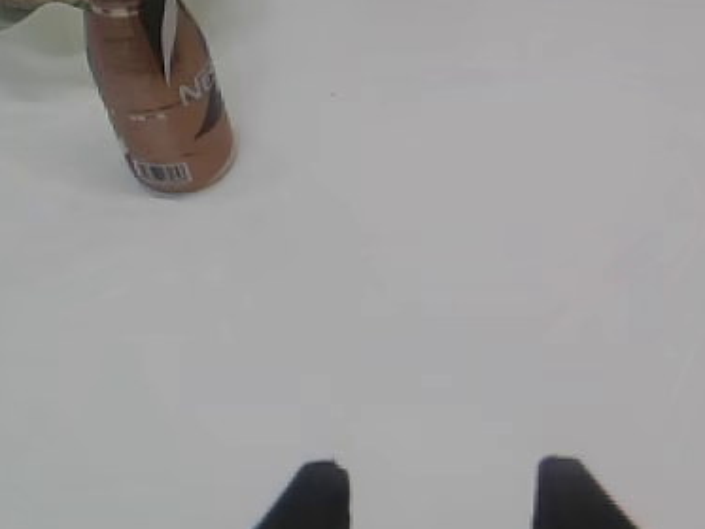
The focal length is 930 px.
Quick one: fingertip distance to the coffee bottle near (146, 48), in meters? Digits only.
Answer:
0.36
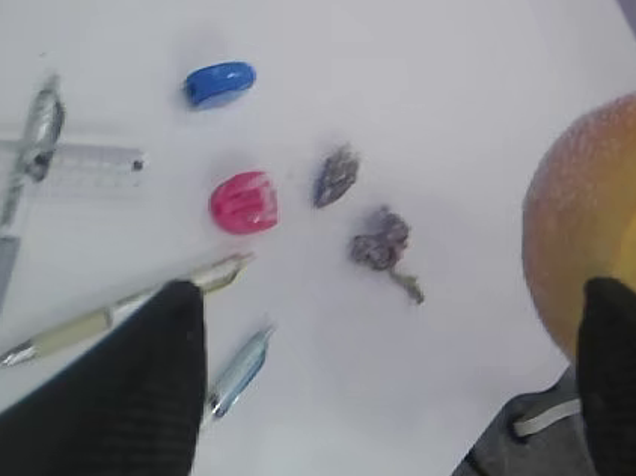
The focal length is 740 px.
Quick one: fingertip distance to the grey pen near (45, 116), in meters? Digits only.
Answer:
0.34
